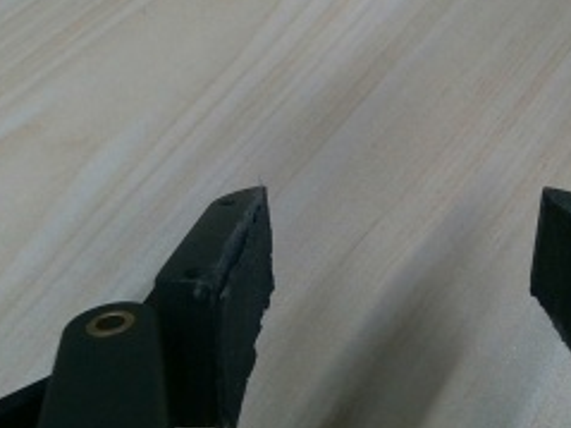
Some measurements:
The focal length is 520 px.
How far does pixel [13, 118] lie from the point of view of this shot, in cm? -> approximately 15.7 cm
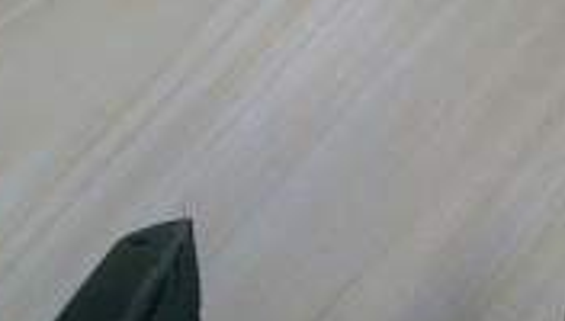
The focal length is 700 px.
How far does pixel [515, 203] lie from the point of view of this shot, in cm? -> approximately 14.7 cm
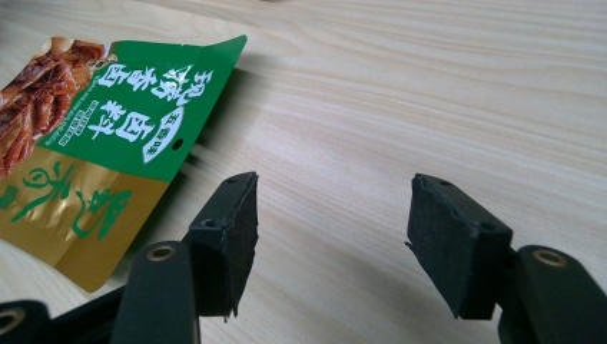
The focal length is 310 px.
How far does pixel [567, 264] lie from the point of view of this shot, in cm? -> approximately 6.2 cm
